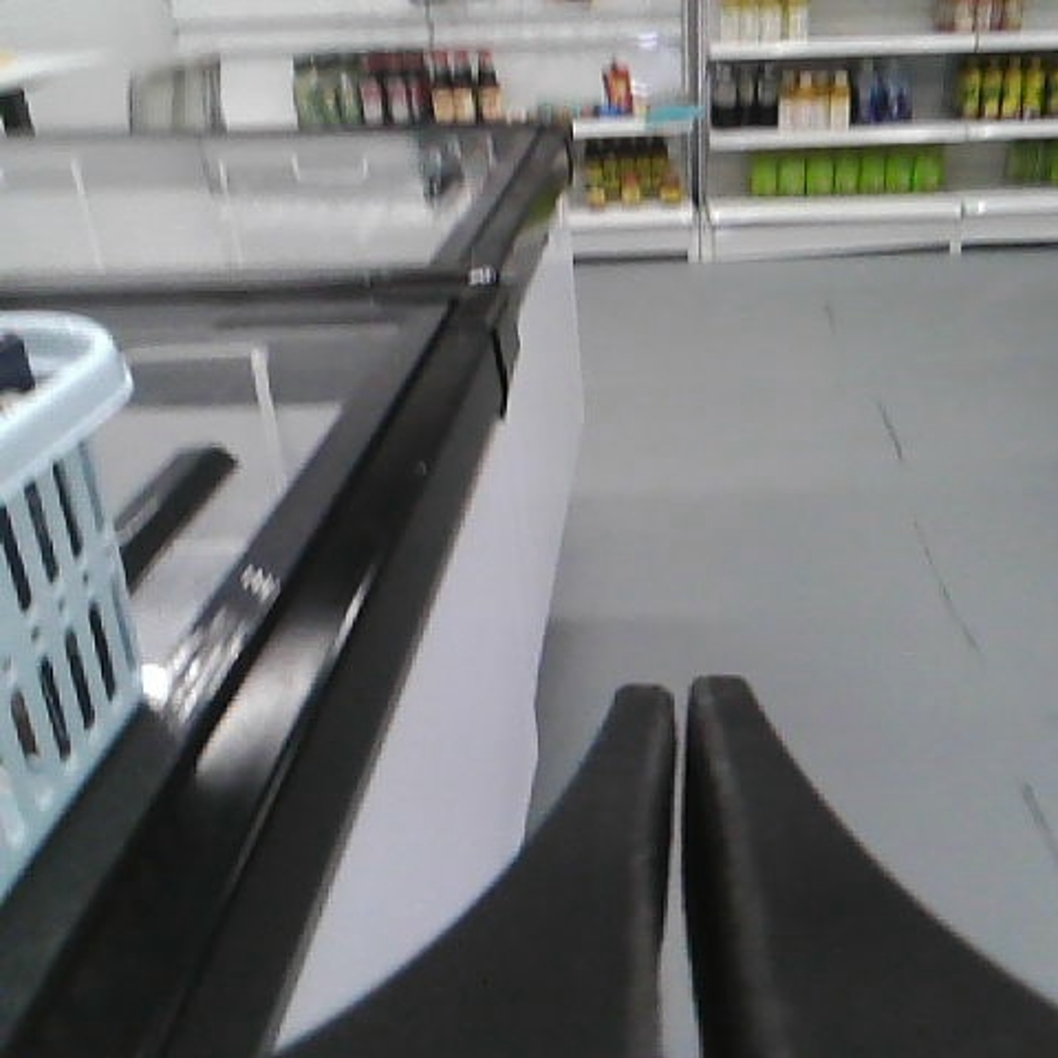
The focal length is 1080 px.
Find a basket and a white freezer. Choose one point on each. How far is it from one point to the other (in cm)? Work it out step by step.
Basket: at (56, 552), depth ~ 35.5 cm
White freezer: at (474, 640), depth ~ 84.3 cm
Gap across the image ~ 11.0 cm
Depth gap = 84.3 - 35.5 = 48.8 cm
Distance = sqrt(gap across the image**2 + depth gap**2) = sqrt(11.0**2 + 48.8**2) = 50.0 cm
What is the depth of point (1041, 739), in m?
1.618
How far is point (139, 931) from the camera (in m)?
0.332
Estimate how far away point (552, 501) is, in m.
1.418
